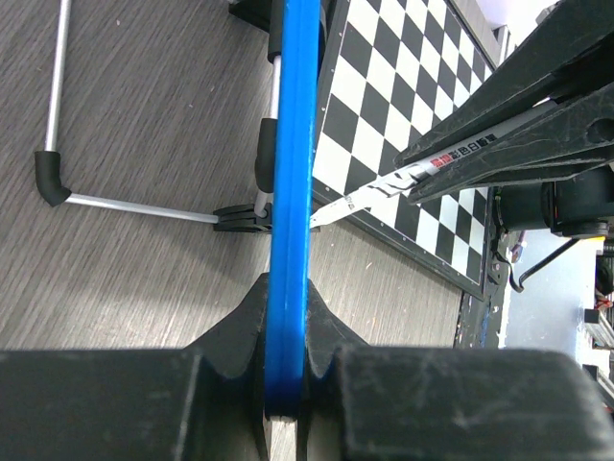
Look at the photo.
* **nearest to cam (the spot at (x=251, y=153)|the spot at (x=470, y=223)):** The spot at (x=251, y=153).
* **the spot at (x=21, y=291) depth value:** 181 millimeters.
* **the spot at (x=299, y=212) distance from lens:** 72 millimeters.
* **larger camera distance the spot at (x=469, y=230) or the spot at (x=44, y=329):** The spot at (x=469, y=230).
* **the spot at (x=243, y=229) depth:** 261 millimeters.
